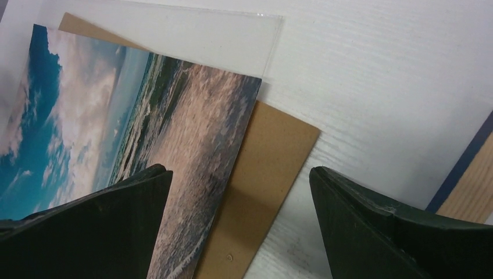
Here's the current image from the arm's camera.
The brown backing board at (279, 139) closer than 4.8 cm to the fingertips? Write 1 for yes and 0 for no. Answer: 1
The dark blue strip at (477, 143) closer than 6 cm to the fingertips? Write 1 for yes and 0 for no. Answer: 0
